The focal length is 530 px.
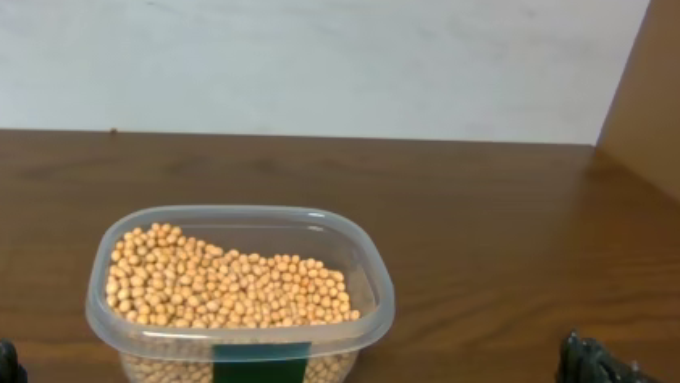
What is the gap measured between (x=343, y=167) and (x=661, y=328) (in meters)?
0.314

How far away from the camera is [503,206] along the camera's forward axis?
1.815 feet

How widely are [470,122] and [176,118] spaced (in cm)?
36.4

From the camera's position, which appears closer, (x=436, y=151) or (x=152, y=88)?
(x=152, y=88)

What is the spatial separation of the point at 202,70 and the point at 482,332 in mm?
388

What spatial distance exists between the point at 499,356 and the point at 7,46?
1.731ft

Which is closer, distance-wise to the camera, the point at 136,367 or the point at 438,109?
the point at 136,367

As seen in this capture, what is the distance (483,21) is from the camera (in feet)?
2.062

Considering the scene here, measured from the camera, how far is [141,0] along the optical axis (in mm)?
514

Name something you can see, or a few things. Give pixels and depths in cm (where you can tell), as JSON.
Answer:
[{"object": "beans", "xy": [226, 283], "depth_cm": 29.3}, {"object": "clear tub", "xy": [99, 299]}]

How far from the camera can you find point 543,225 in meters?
0.528

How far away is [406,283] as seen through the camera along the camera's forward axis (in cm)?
41.0

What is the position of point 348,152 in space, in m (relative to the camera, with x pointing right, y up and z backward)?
(0.008, 0.044, -0.611)

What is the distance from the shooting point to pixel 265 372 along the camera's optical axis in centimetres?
25.3

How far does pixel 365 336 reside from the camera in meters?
0.252

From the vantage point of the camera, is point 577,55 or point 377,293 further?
point 577,55

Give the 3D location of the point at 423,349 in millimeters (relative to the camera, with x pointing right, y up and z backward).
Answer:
(54, -104, -349)

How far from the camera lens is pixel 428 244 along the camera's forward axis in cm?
46.5
